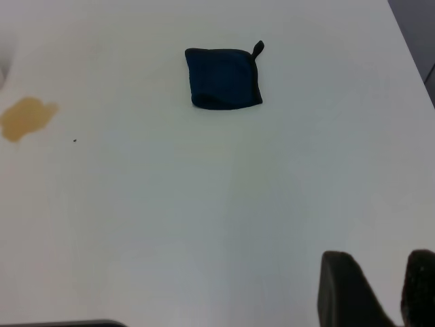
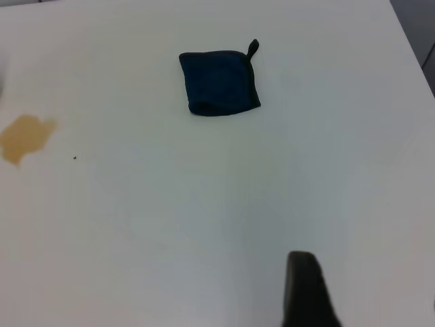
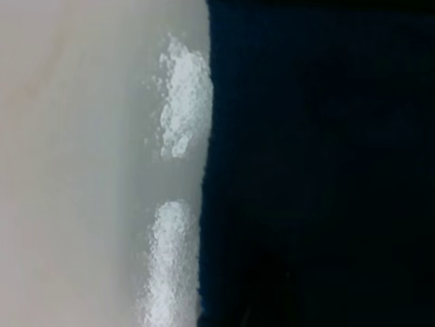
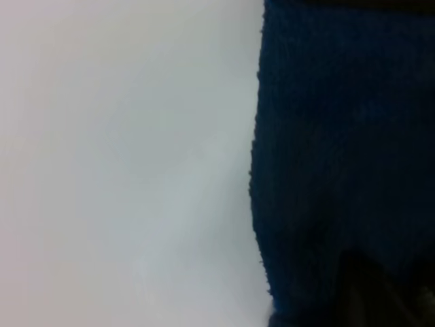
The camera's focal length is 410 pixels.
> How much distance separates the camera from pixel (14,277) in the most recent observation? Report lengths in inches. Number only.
6
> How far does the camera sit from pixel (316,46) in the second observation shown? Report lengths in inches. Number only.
26
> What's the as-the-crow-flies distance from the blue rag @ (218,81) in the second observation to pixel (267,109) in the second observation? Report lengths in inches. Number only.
3
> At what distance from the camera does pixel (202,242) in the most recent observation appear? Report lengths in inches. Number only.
6
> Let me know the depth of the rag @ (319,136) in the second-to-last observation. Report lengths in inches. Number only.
5
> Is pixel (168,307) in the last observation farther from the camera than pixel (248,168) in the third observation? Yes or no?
Yes
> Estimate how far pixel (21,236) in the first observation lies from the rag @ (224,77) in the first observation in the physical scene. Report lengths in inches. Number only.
14
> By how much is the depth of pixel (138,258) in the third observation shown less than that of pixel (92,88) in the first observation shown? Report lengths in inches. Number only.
20
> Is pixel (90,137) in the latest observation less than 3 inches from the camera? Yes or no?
No
